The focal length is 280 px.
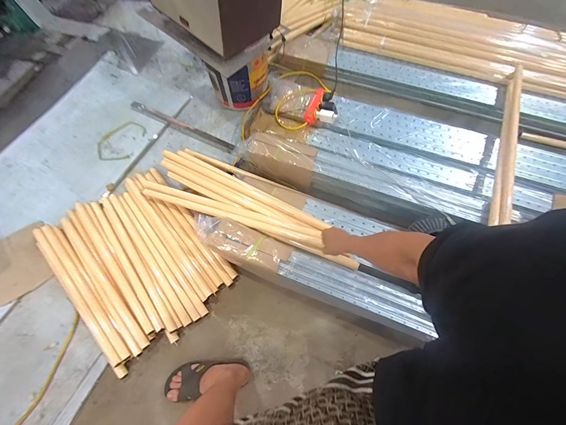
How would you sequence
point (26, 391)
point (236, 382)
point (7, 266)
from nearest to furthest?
point (236, 382) < point (26, 391) < point (7, 266)

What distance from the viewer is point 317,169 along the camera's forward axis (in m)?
0.98

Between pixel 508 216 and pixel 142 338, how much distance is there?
1224 mm

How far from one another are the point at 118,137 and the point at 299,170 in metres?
0.83

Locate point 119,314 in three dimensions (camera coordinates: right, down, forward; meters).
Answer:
(-0.533, 0.332, 0.899)

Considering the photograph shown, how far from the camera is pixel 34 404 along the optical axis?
829 millimetres

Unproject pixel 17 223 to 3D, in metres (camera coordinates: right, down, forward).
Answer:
(-1.001, 0.042, 1.040)

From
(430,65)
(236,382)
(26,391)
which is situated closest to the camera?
(236,382)

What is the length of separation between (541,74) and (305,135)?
1.10m

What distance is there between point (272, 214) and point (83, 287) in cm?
68.2

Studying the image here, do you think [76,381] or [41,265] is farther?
[41,265]

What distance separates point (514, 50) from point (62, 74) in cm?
219.8

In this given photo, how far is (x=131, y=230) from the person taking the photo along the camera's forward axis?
1.03 metres

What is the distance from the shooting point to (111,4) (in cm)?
160.1

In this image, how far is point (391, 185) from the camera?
945 mm

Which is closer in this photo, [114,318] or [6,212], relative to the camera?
[114,318]

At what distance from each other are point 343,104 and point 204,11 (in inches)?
24.79

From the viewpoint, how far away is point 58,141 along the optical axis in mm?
1203

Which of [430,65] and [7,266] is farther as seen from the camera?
[430,65]

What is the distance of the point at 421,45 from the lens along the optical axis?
1271 mm

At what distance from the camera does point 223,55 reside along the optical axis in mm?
916

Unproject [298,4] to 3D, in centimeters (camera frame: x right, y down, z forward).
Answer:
(8.0, -104.2, 138.7)

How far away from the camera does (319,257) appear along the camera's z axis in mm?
867
